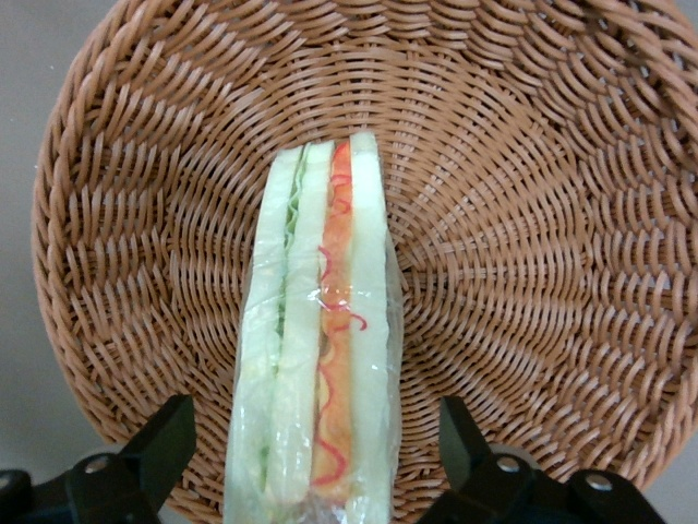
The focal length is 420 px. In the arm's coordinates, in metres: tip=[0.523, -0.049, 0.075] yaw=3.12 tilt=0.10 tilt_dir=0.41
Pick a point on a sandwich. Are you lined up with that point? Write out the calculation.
Sandwich: at (316, 360)
Going straight down, the gripper lands at: (320, 403)
Offset right in the image ≈ 0.004 m
Offset up in the image ≈ 0.029 m
Image right, in the arm's axes = (cos(yaw), sin(yaw)) = (cos(3.12), sin(3.12)) = (-1.000, 0.022)
Image up, in the arm's axes = (-sin(yaw), cos(yaw)) = (-0.022, -1.000)
Move = offset right × image right + offset up × image up = 0.004 × (-1.000, 0.022) + 0.029 × (-0.022, -1.000) = (-0.005, -0.029) m
Goal = tip + move = (0.523, -0.049) + (-0.005, -0.029) = (0.518, -0.078) m
Distance to move = √((-0.005)² + (-0.029)²) = 0.029 m
Lined up (within 0.02 m)? 0.029 ≥ 0.02, so no
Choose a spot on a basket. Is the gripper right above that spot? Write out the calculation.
Basket: at (524, 218)
Going straight down, the gripper lands at: (320, 403)
Offset right in the image ≈ 0.090 m
Offset up in the image ≈ 0.065 m
Image right, in the arm's axes = (cos(yaw), sin(yaw)) = (cos(3.12), sin(3.12)) = (-1.000, 0.022)
Image up, in the arm's axes = (-sin(yaw), cos(yaw)) = (-0.022, -1.000)
Move = offset right × image right + offset up × image up = 0.090 × (-1.000, 0.022) + 0.065 × (-0.022, -1.000) = (-0.091, -0.063) m
Goal = tip + move = (0.523, -0.049) + (-0.091, -0.063) = (0.432, -0.112) m
Distance to move = √((-0.091)² + (-0.063)²) = 0.111 m
Lined up (within 0.02 m)? 0.111 ≥ 0.02, so no
